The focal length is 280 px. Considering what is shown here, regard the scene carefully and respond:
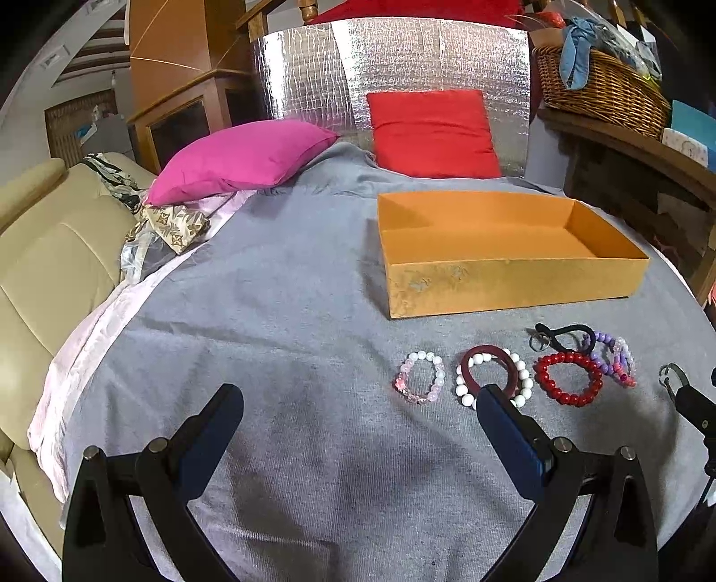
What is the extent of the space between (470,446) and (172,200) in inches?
27.52

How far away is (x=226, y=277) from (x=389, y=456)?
32.2 centimetres

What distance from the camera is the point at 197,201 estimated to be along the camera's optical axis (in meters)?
0.550

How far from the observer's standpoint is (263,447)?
0.179 m

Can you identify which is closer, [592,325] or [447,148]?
[592,325]

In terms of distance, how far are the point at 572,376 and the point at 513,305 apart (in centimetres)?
9.8

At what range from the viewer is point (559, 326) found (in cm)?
22.8

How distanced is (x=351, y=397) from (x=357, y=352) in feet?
0.155

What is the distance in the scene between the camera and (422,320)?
0.264 metres

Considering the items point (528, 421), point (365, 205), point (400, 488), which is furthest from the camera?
point (365, 205)

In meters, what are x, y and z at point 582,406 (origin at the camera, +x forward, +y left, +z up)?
(0.160, -0.186, -0.082)

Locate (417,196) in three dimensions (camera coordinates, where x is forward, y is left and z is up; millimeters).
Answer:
(373, -87, 163)

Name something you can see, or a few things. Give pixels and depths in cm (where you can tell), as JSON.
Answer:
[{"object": "red pillow", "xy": [434, 134], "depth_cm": 70.3}, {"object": "pink pillow", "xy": [242, 159], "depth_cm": 41.5}, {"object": "dark red ring", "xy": [492, 374]}, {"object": "beige sofa", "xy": [49, 260]}, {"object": "empty orange box", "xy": [515, 282], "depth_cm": 23.3}]

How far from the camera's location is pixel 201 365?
0.242m

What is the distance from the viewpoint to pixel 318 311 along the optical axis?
0.952 feet

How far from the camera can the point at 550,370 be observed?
194 mm

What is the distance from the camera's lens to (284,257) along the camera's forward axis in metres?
0.385

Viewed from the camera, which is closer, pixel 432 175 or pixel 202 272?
pixel 202 272
